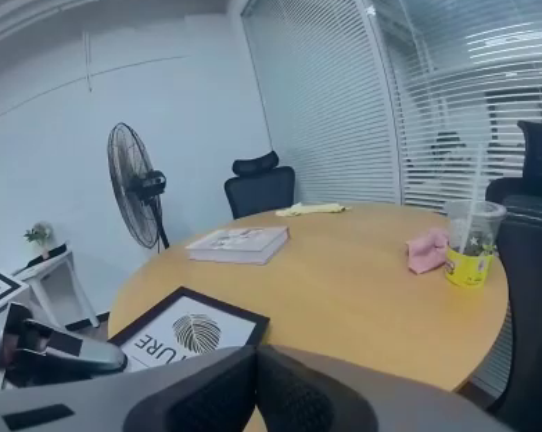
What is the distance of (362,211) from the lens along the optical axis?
757mm

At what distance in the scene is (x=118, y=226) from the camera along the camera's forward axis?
148.4 cm

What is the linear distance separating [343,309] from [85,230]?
1969 millimetres

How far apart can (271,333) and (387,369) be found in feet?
0.493

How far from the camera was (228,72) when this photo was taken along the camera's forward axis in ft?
5.426

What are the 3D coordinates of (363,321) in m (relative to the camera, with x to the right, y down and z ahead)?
(0.124, 0.137, 0.242)

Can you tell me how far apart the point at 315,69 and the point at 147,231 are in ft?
4.420

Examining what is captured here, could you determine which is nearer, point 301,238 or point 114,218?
point 301,238

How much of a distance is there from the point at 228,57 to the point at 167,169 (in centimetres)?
114.0

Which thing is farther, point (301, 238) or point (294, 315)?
point (301, 238)

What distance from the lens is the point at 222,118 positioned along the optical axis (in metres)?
1.676

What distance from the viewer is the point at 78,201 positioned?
1.333m

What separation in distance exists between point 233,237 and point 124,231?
143.3cm

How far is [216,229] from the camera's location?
0.889 meters

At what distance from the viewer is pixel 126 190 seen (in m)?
1.094

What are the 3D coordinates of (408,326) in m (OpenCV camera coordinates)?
(0.175, 0.134, 0.216)

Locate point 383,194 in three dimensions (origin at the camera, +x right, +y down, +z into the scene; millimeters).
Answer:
(504, -104, 891)

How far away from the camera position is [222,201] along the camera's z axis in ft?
5.742

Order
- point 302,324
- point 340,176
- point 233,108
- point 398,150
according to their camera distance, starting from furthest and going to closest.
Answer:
point 233,108 > point 340,176 > point 398,150 > point 302,324

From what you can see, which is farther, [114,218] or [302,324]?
[114,218]

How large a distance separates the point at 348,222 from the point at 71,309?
2.295 m

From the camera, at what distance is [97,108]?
52.01 inches

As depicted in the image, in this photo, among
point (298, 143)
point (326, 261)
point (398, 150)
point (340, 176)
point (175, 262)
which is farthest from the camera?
point (298, 143)
